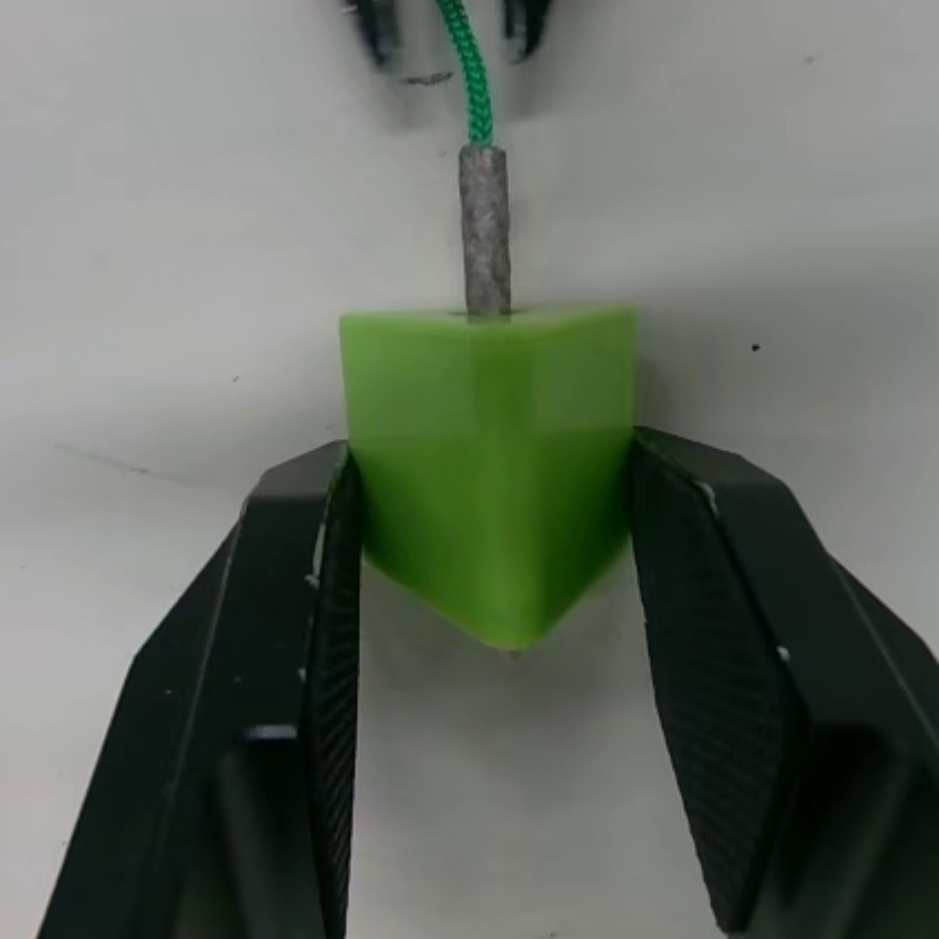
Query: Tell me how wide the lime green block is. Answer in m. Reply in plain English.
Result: I'd estimate 0.027 m.
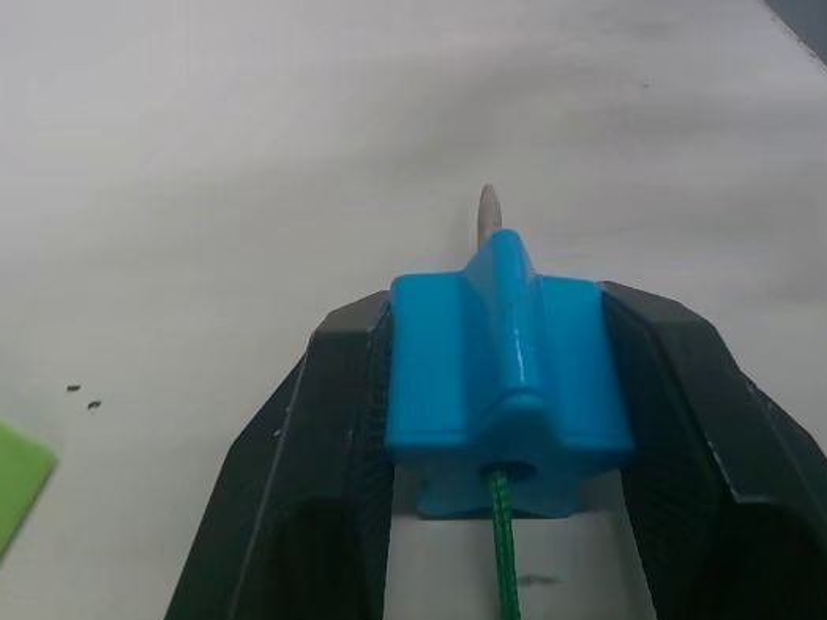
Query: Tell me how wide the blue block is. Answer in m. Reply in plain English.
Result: I'd estimate 0.030 m.
